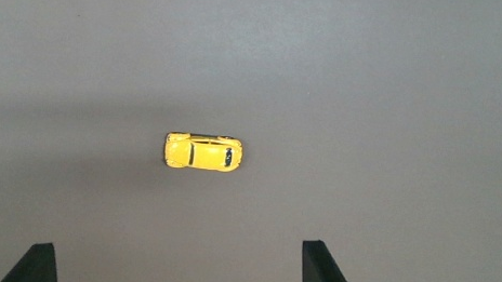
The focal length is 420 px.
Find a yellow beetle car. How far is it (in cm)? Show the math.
Position in the image: (202, 152)
Edge pixels: (163, 149), (242, 156)
Size in pixels = sqrt((242 - 163)^2 + (156 - 149)^2) = 79 px
Physical size ≈ 10.9 cm
Depth = focal length * physical size / size in pixels = 420 * 10.9 / 79 = 57.9 cm
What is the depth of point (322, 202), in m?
0.61
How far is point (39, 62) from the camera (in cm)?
58.3
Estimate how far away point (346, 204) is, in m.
0.61
